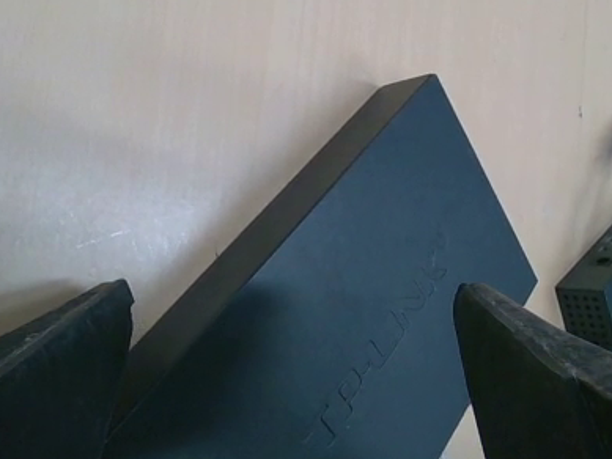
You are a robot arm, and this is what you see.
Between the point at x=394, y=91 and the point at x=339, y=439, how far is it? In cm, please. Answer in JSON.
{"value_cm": 11.4}
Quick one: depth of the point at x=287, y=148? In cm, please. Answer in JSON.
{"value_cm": 19.5}
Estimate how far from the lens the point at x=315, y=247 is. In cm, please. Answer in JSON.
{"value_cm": 16.8}
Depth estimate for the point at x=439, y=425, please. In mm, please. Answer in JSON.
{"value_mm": 202}
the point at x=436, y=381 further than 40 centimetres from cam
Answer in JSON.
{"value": false}
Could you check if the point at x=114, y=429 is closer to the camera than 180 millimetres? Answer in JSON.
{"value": true}
